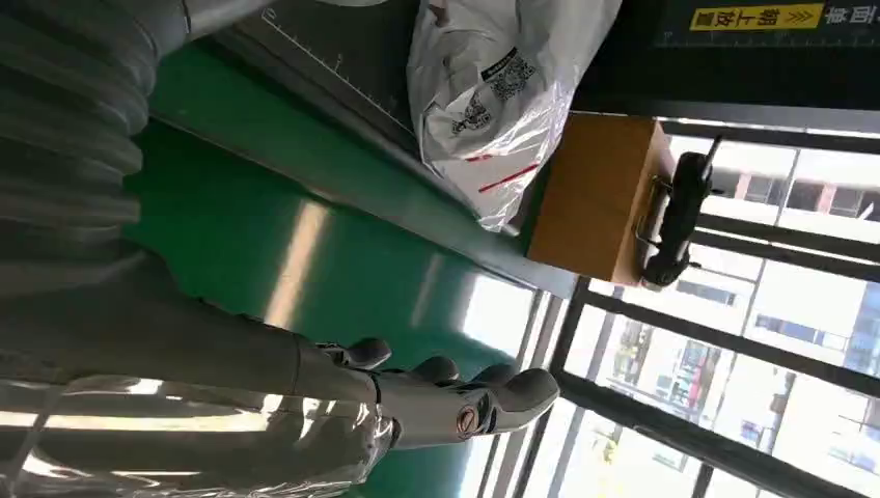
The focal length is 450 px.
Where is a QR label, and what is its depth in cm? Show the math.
Position in the image: (509, 83)
Opposite edges: (496, 96), (527, 63)
Apparent span = √((527 − 496)² + (96 − 63)²) = 45 px
Physical span ≈ 2.7 cm
Distance = focal length × physical span ÷ apparent span = 450 × 2.7 ÷ 45 = 27.0 cm
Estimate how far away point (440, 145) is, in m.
0.278
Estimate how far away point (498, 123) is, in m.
0.272
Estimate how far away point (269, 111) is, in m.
0.255
